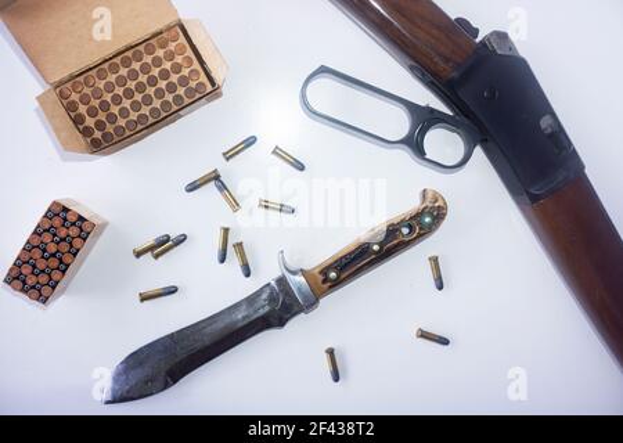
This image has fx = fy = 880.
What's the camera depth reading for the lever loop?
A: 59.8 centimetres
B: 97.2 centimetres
A: 59.8 centimetres
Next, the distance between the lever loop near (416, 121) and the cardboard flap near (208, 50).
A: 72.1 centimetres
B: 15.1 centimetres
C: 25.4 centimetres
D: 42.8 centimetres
B: 15.1 centimetres
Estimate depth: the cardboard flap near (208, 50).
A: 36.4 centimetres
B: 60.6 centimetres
B: 60.6 centimetres
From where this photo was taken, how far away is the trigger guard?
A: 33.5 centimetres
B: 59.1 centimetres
B: 59.1 centimetres
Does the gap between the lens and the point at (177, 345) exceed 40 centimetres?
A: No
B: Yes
B: Yes
